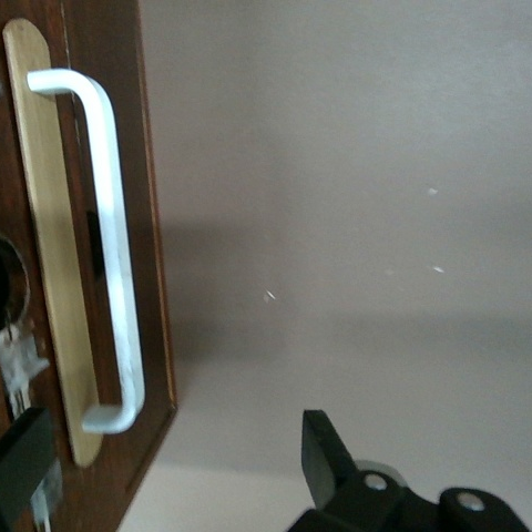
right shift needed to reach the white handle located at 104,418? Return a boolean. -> False
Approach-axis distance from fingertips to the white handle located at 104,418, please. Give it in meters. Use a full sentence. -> To be level with the white handle located at 104,418, the gripper must still advance 0.042 m.
